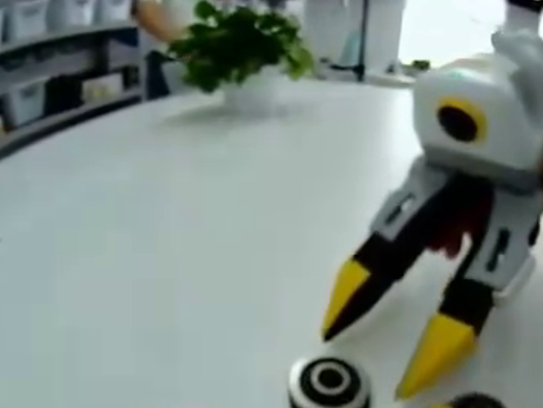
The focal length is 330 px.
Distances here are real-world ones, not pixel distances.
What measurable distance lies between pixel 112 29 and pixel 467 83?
248.5 cm

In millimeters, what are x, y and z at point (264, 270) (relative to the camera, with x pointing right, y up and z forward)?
(-6, -52, 254)

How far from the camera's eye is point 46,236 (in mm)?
317

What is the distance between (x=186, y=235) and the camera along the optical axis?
0.30 m

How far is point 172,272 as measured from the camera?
0.837 feet

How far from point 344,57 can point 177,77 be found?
1.18 m

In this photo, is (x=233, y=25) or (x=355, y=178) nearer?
(x=355, y=178)

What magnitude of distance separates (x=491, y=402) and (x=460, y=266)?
76mm

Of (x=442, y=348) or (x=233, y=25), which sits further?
(x=233, y=25)

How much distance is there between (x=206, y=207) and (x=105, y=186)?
190 mm

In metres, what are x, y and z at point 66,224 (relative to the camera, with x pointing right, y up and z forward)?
(-0.248, -0.013, 0.338)

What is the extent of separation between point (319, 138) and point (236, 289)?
0.42 metres

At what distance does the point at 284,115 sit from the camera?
78.7 centimetres

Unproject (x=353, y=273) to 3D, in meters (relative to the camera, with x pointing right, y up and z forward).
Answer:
(0.047, -0.040, 0.179)

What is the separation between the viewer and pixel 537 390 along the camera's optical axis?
0.13 meters

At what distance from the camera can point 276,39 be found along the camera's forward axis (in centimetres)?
68.3

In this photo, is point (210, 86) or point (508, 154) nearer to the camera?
point (508, 154)

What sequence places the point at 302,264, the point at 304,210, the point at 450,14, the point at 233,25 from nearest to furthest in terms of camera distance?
the point at 302,264
the point at 304,210
the point at 233,25
the point at 450,14

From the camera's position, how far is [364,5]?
5.840ft

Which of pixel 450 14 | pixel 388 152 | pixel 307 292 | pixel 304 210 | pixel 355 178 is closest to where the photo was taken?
pixel 307 292

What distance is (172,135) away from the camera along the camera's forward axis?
65.2cm

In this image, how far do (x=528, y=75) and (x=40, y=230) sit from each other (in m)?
0.47

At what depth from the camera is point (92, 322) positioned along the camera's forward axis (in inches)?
8.00
